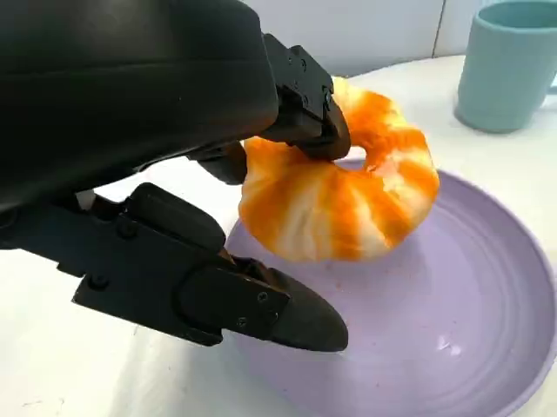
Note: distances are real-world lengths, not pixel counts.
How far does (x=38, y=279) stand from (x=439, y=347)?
292 mm

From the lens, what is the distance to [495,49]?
274mm

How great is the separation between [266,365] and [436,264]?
132mm

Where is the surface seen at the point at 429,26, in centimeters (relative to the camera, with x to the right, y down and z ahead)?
(17.6, -22.2, 40.8)

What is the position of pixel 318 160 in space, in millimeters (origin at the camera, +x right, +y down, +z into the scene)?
(17, -23, 159)

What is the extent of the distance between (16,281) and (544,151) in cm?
46.2

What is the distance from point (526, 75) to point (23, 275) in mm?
441

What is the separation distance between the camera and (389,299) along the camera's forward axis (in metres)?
0.220

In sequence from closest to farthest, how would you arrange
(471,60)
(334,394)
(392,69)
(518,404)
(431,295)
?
(518,404)
(334,394)
(431,295)
(471,60)
(392,69)

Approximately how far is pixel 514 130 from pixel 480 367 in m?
0.249

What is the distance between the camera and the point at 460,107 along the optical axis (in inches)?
13.40

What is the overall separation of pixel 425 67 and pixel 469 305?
1.114 ft

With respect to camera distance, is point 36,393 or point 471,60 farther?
point 471,60

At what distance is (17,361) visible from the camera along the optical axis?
0.221 m

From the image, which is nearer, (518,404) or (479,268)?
(518,404)

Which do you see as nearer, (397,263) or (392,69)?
(397,263)

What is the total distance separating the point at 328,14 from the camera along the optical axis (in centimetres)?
39.0

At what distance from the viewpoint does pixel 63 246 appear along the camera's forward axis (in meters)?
0.074

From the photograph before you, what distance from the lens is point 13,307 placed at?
0.252 meters

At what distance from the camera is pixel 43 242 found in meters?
0.072

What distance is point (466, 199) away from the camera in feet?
0.819

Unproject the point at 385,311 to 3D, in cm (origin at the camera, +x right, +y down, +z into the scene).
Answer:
(6.5, 6.4, 21.5)

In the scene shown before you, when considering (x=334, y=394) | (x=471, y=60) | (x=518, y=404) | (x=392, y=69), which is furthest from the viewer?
(x=392, y=69)
